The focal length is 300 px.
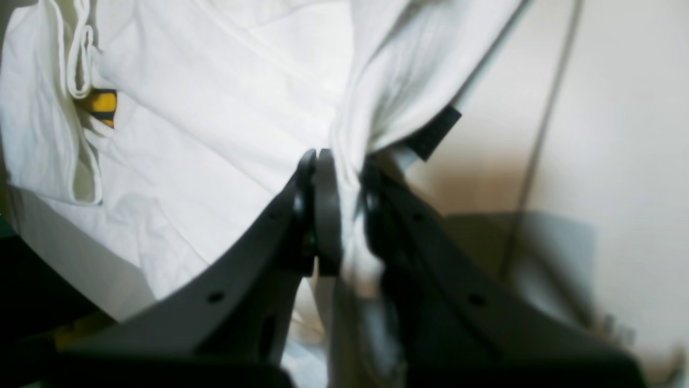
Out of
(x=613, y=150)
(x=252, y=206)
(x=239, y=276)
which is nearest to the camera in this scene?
(x=239, y=276)

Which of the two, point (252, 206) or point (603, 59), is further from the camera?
point (252, 206)

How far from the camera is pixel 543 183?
0.096 meters

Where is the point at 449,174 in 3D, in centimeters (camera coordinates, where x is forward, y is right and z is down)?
(11.0, 3.9, -0.7)

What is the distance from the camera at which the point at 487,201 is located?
10.6 cm

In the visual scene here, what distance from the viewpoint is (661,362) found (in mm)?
88

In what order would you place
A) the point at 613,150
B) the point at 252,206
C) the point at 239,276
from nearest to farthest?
the point at 239,276 < the point at 613,150 < the point at 252,206

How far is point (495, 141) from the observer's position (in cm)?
10.1

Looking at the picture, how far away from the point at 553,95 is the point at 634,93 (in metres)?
0.019

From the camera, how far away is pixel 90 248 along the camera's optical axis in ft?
0.851

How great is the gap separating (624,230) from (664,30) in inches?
2.18

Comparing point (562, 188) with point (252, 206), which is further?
point (252, 206)

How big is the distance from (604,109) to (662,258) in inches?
1.84

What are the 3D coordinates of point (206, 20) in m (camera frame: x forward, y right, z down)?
(0.160, -0.075, -0.095)

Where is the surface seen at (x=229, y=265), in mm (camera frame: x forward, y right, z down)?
(66, -26, 16)

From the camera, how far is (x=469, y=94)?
0.326 ft

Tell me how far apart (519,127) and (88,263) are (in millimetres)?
349

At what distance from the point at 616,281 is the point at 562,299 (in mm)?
16

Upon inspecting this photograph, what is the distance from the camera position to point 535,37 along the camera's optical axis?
93mm

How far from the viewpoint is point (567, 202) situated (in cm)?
9.3

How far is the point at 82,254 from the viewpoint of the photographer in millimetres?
270

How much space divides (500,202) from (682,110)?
51 millimetres
